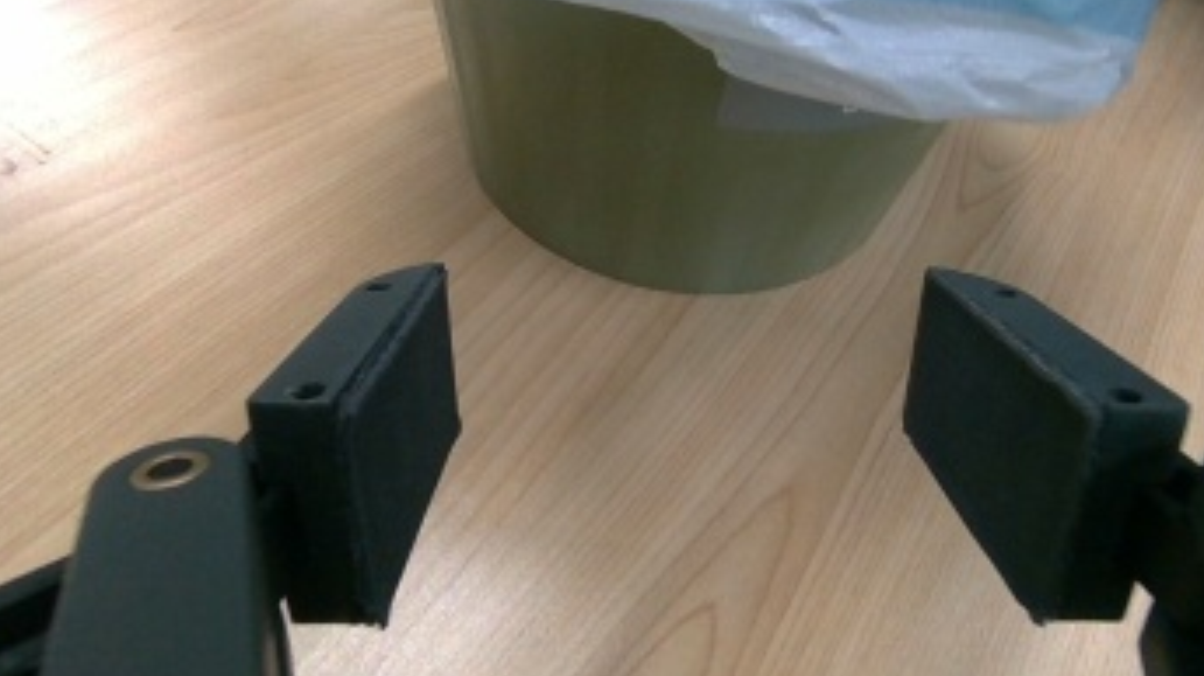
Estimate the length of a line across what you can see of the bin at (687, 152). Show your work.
True size ~ 13.3 cm
Edges: (455, 86), (867, 233)
Size in the image = sqrt((867 - 455)**2 + (233 - 86)**2) = 437 px
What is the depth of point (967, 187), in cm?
28.6
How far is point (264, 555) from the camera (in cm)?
6.4
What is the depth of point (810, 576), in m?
0.193
